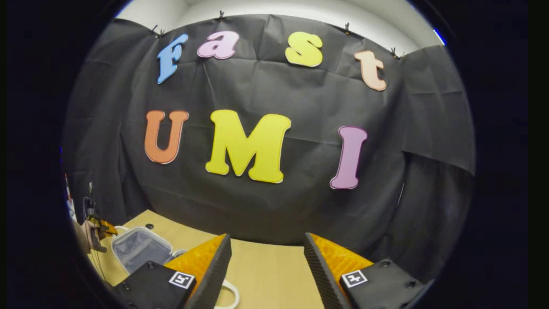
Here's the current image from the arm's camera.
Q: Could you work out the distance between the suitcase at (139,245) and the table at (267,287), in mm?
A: 560 millimetres
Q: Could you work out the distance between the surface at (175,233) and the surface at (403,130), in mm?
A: 1378 millimetres
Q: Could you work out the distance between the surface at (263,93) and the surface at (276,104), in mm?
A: 81 millimetres
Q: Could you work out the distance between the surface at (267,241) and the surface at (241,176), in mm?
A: 400 millimetres
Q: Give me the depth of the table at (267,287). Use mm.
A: 430 millimetres
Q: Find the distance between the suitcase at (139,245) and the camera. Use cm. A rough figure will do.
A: 44 centimetres
